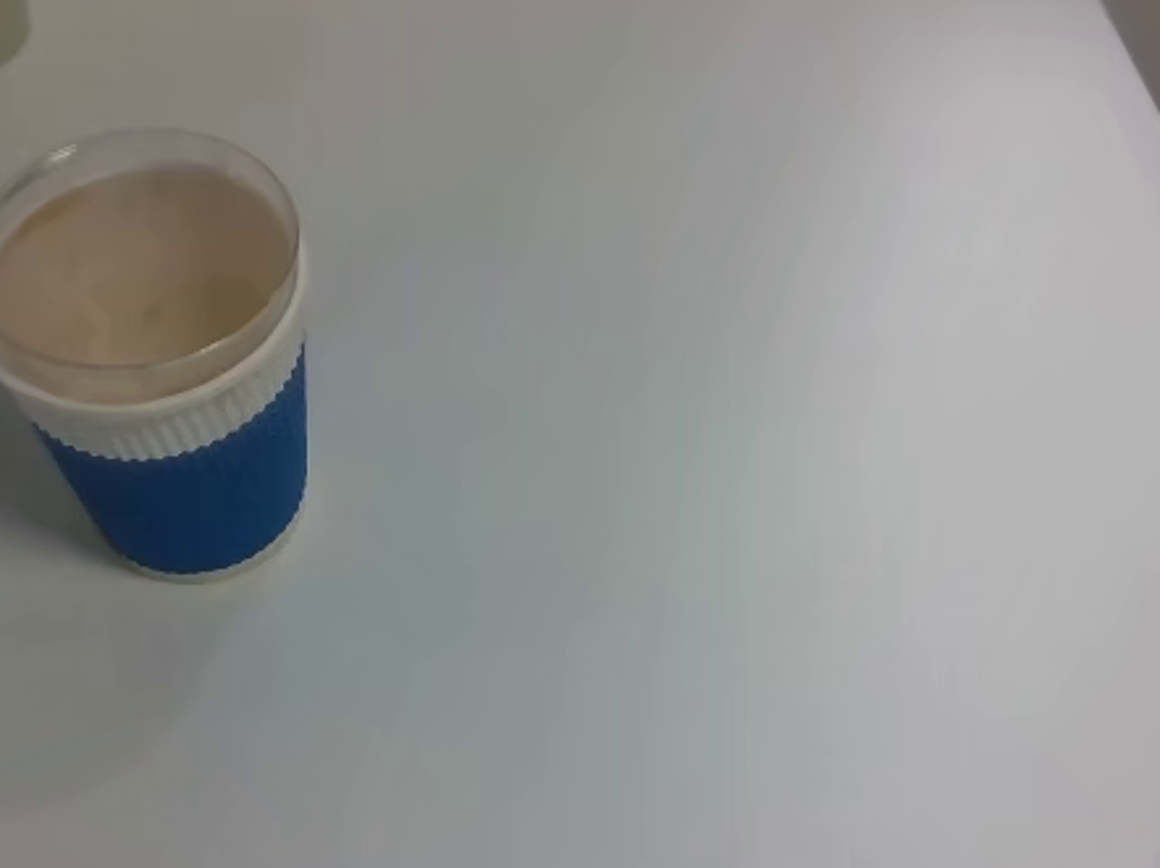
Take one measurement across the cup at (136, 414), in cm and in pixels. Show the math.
Real size ~ 10.6 cm
Edge pixels: (136, 132), (136, 567)
Size in the image = 567 - 132 = 435 px
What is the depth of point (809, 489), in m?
0.415
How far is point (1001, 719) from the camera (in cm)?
37.2
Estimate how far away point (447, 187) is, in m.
0.488
